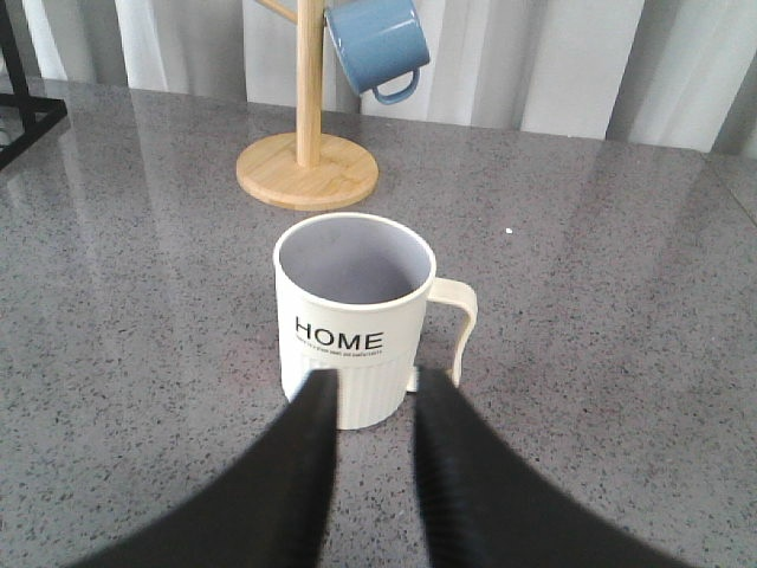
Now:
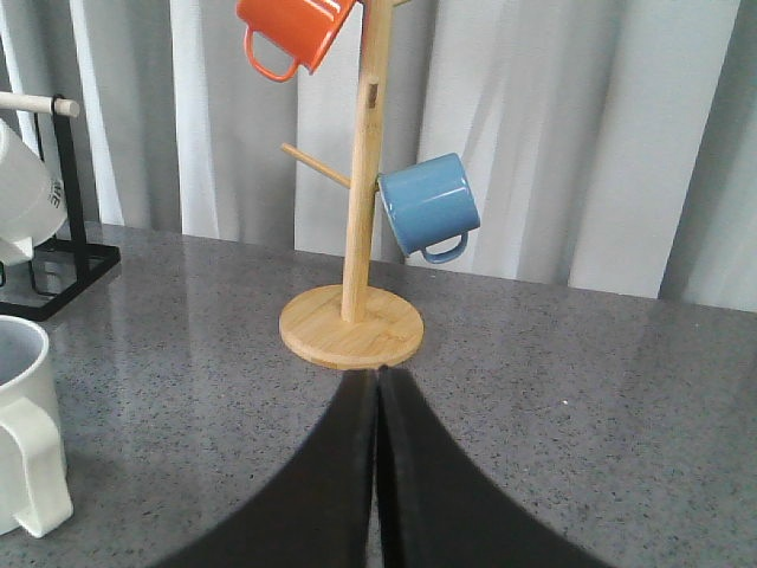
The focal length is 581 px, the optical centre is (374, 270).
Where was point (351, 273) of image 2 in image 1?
[304, 114]
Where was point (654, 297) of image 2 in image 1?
[601, 138]
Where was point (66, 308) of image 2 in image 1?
[18, 160]
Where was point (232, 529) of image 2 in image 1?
on the gripper
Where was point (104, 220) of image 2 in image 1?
[46, 75]
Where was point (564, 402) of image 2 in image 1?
[507, 231]
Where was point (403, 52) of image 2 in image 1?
out of view
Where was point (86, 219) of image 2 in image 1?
[27, 74]
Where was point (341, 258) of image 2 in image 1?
[295, 109]
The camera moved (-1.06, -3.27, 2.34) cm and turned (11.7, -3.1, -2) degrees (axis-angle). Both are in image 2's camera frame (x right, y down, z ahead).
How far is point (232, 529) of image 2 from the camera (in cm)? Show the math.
Same point in image 1: it moves with the camera, so can't triangulate
Depth by eye ≈ 6.2 cm
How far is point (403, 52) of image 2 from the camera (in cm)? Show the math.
Same point in image 1: out of view, so can't triangulate
Depth by eye ≈ 59.3 cm
